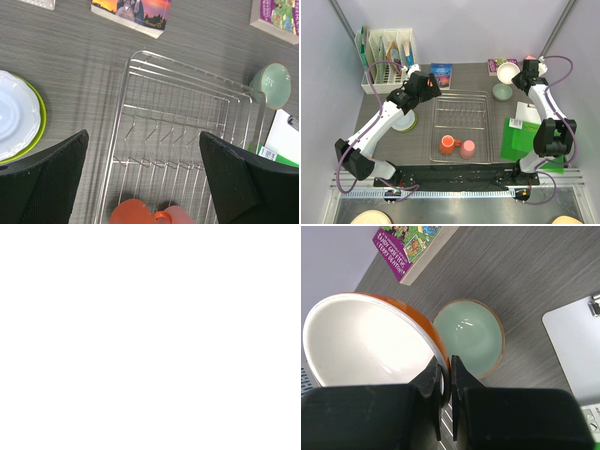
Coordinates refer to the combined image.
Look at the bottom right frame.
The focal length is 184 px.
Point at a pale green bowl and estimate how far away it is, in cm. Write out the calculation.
Pixel: (471, 336)
Endpoints: (455, 300), (491, 372)
Span in the image = √((491 − 455)² + (372 − 300)²) = 80 px
True span ≈ 11.5 cm
Depth = focal length × true span / span in the image = 184 × 11.5 / 80 = 26.4 cm
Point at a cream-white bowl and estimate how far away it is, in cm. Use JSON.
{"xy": [366, 343], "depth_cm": 16.2}
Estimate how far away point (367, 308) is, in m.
0.14
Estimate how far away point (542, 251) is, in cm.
26.5
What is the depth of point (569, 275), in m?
0.25
